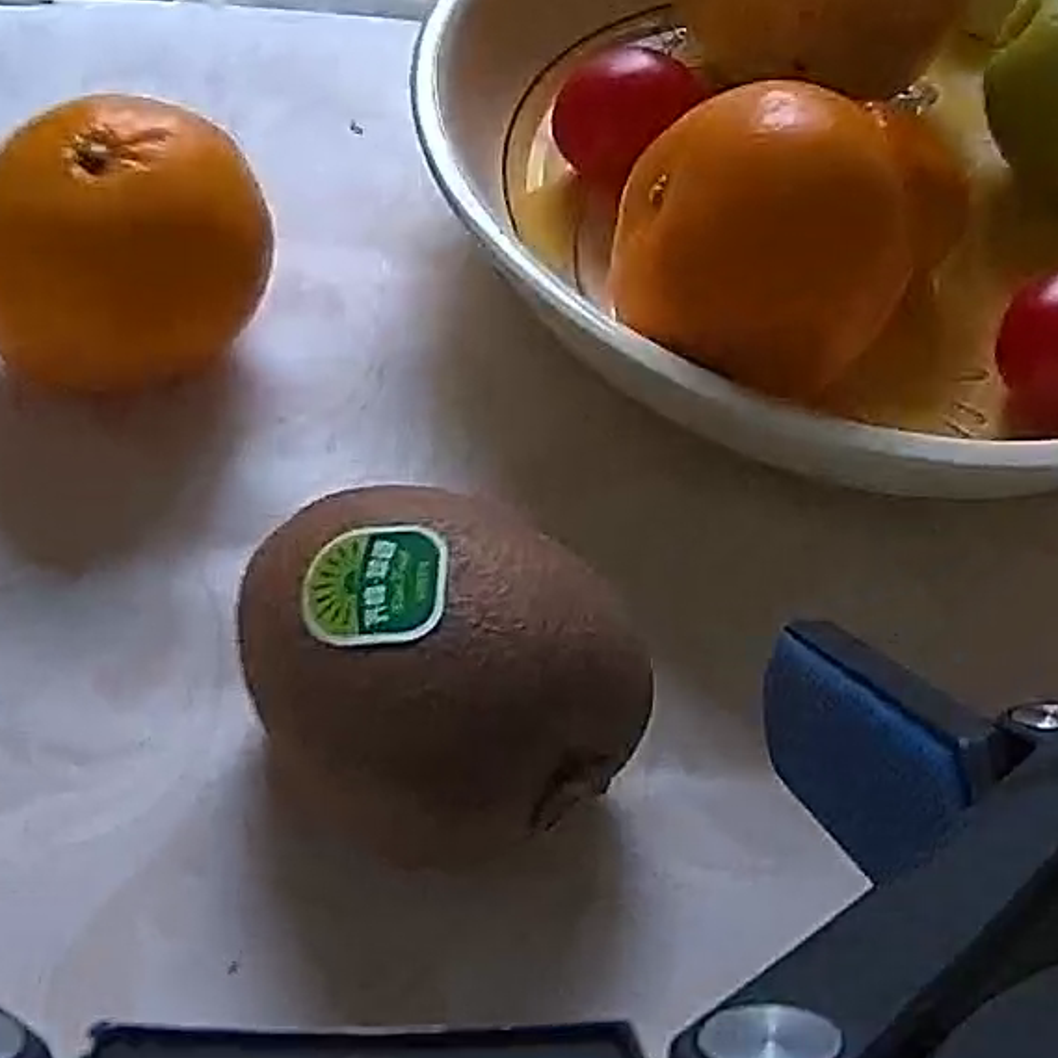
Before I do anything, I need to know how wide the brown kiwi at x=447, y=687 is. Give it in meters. 0.051 m
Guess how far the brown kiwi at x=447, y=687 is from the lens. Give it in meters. 0.175 m
